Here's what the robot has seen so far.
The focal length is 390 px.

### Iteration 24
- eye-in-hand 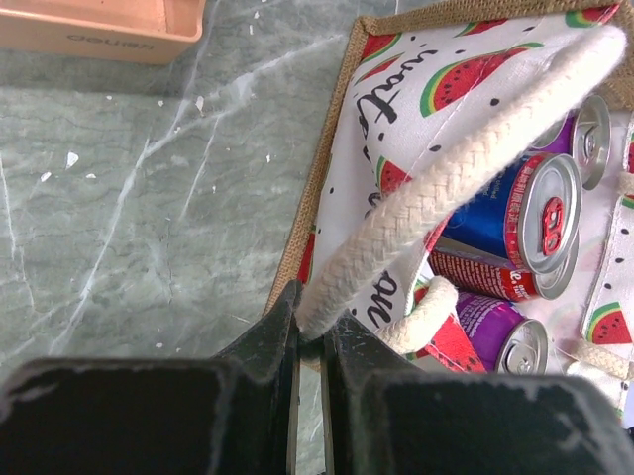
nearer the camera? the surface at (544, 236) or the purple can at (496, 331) the surface at (544, 236)
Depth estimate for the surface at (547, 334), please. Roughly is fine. roughly 24 cm
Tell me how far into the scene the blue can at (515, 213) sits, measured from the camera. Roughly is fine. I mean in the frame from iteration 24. roughly 15 cm

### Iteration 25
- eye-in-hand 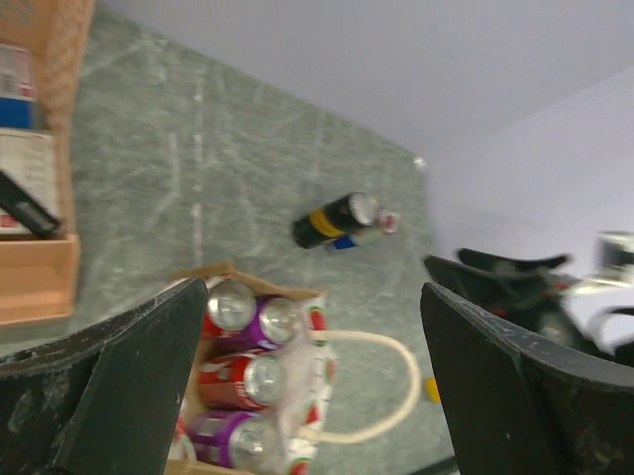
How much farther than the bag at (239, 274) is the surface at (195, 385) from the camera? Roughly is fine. roughly 6 cm
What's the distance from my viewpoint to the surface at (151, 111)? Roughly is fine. roughly 55 cm
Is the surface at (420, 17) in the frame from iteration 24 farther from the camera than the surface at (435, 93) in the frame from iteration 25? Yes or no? no
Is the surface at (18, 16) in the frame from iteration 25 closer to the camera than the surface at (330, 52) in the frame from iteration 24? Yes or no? no

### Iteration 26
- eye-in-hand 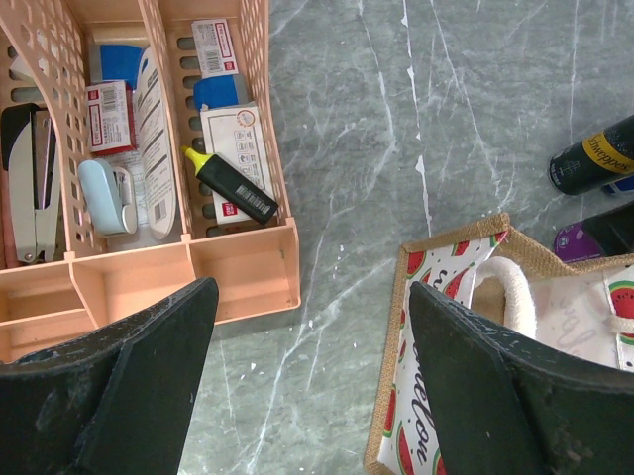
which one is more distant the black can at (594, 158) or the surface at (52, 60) the black can at (594, 158)
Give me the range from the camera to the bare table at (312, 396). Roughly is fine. roughly 37 cm
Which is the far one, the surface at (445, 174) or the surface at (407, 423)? the surface at (445, 174)

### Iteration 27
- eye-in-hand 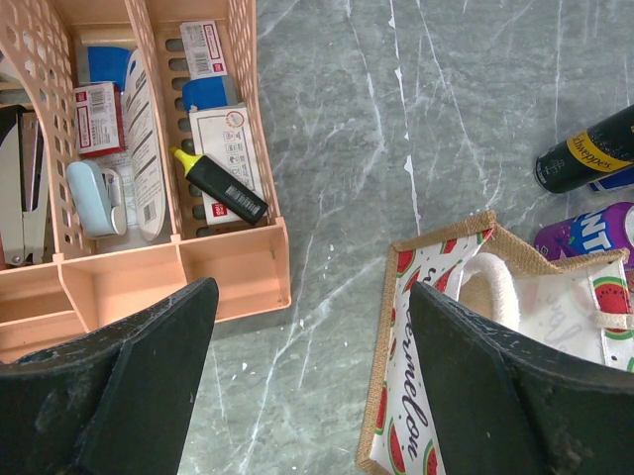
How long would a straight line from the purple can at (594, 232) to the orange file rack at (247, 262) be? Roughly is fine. roughly 34 cm
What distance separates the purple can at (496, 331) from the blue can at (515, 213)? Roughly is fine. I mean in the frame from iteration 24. roughly 8 cm

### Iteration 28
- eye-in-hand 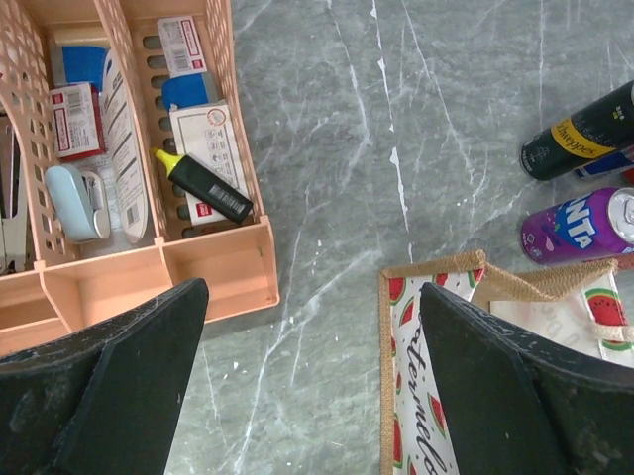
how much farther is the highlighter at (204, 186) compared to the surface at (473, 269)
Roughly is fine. roughly 6 cm
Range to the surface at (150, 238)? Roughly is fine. roughly 34 cm
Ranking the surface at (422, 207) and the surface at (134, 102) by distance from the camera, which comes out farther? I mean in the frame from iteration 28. the surface at (422, 207)
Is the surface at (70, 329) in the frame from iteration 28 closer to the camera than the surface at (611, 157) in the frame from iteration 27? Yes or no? yes
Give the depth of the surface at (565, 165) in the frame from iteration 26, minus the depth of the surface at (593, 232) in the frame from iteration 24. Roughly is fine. 19 cm
